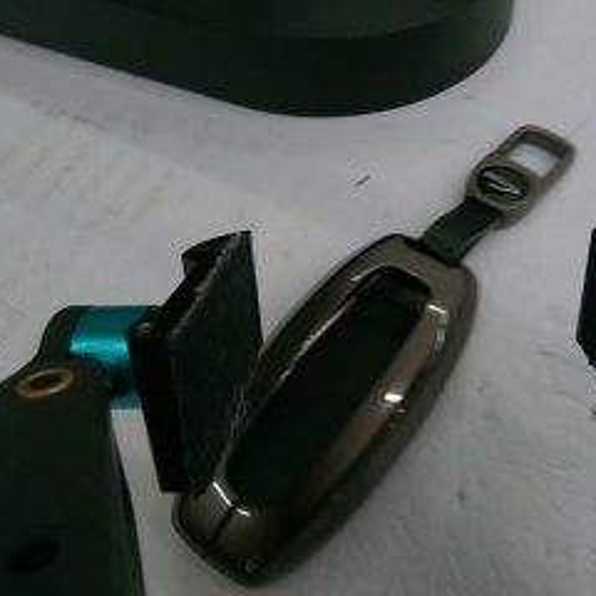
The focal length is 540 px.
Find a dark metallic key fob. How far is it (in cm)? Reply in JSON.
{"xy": [361, 353], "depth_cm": 13.4}
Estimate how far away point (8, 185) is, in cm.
17.1
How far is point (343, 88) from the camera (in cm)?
17.8
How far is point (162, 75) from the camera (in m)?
0.19
